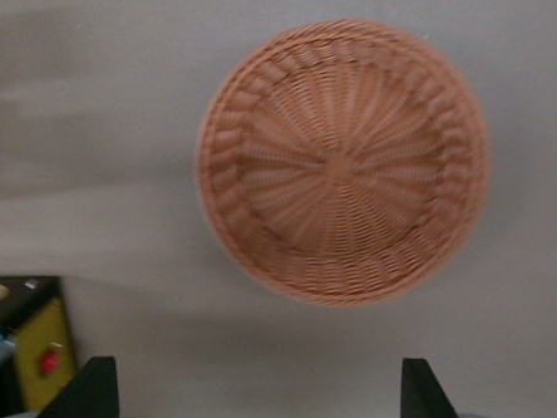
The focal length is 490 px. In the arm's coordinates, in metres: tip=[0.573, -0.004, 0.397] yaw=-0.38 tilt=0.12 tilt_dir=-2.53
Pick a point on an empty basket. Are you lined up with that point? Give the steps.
Empty basket: at (341, 160)
Spot straight below the gripper: (308, 166)
Gap right in the picture ≈ 0.036 m
Gap up in the picture ≈ 0.008 m
Picture right, in the arm's axes = (cos(yaw), sin(yaw)) = (cos(-0.38), sin(-0.38)) = (0.929, -0.371)
Picture up, in the arm's axes = (-sin(yaw), cos(yaw)) = (0.371, 0.929)
Move = gap right × picture right + gap up × picture up = 0.036 × (0.929, -0.371) + 0.008 × (0.371, 0.929) = (0.036, -0.006) m
New position = tip + move = (0.573, -0.004) + (0.036, -0.006) = (0.609, -0.010) m
Distance to move = √(0.036² + (-0.006)²) = 0.036 m
Lined up (within 0.02 m)? 0.036 ≥ 0.02, so no
